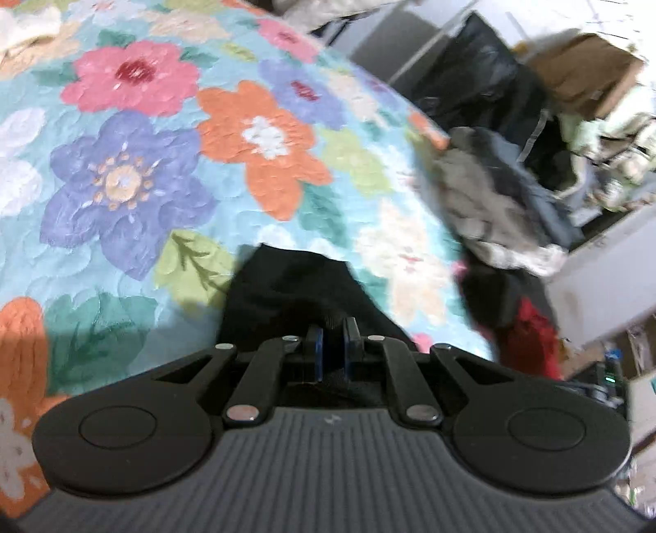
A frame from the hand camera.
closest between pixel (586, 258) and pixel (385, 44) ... Pixel (385, 44)
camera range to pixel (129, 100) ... 21 centimetres
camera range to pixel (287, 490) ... 4 centimetres
